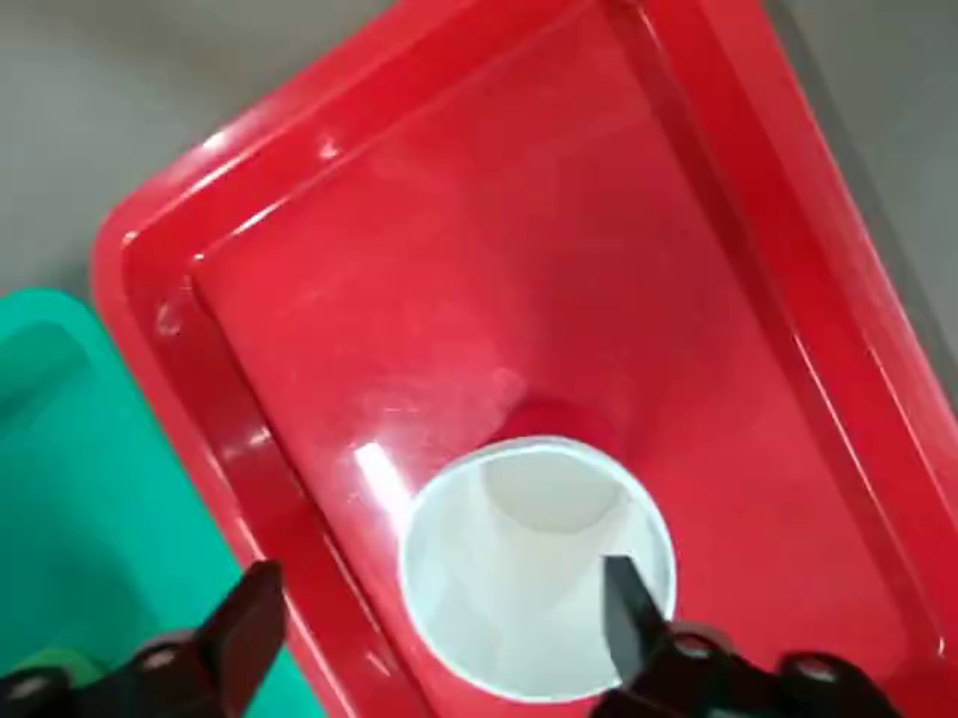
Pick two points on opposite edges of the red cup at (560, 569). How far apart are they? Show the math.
True size ≈ 7.4 cm
Opposite edges: (398, 569), (675, 569)
Size in pixels = 675 - 398 = 277 px
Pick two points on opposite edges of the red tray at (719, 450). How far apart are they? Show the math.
True size ≈ 29.0 cm
Opposite edges: (127, 359), (925, 359)
Size in pixels = 925 - 127 = 798 px
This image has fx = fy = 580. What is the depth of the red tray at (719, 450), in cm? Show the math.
Depth = focal length * true size / size in pixels = 580 * 29.0 / 798 = 21.1 cm
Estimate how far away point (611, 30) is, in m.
0.21
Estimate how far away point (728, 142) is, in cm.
19.8
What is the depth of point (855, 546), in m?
0.22
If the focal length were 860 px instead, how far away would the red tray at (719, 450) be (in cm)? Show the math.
Depth = focal length * true size / size in pixels = 860 * 29.0 / 798 = 31.3 cm
